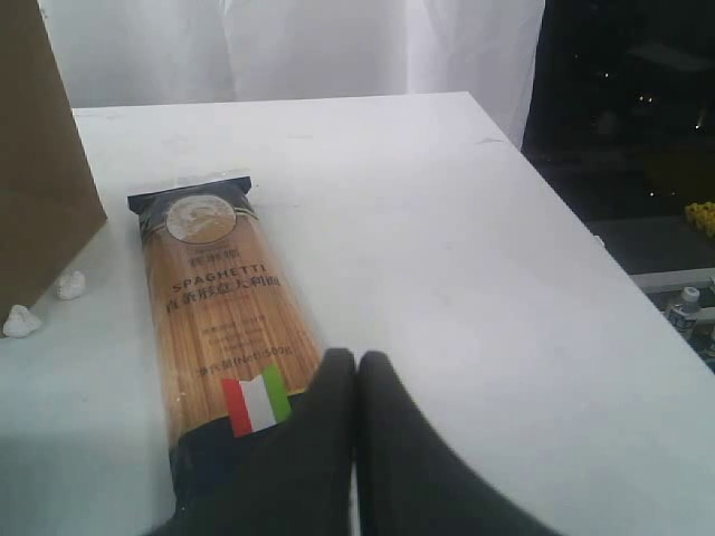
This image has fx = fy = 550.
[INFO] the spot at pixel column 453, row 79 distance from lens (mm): 870
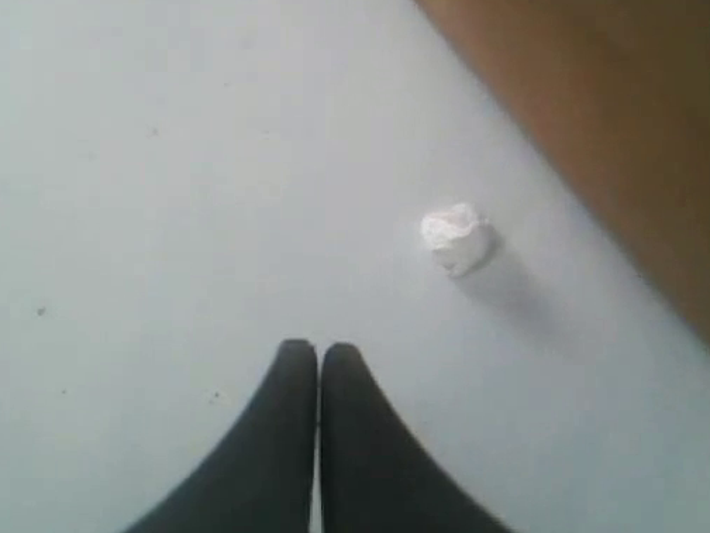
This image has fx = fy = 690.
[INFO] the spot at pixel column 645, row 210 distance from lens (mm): 184
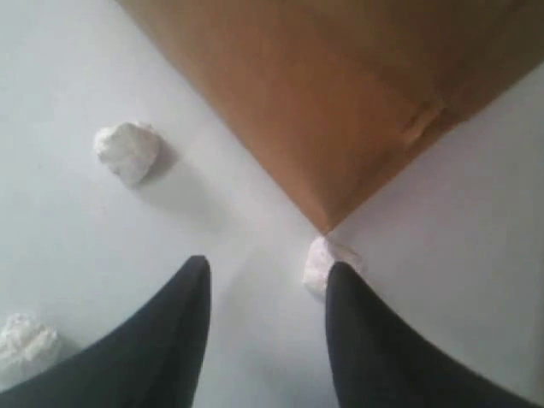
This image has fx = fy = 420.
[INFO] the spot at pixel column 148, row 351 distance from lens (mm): 74
